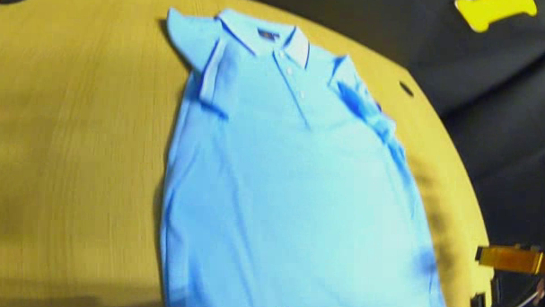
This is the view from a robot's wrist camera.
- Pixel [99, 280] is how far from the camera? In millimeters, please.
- Estimated at 137 millimeters.
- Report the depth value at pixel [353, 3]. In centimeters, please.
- It's about 53.0 centimeters away.
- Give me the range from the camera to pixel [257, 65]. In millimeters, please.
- Maybe 363 millimeters.
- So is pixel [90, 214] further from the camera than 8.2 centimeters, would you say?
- yes
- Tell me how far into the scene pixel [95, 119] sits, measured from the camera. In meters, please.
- Its depth is about 0.201 meters.
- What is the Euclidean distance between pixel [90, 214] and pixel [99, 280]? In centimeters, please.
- I'd say 5.1 centimeters.
